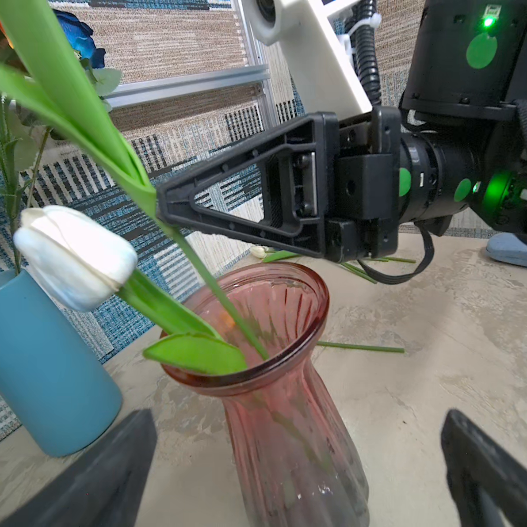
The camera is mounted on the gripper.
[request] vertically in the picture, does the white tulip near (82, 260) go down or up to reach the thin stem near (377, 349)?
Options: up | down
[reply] down
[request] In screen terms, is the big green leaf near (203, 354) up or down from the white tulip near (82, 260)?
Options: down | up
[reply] down
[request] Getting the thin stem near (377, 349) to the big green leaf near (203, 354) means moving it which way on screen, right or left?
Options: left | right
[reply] left
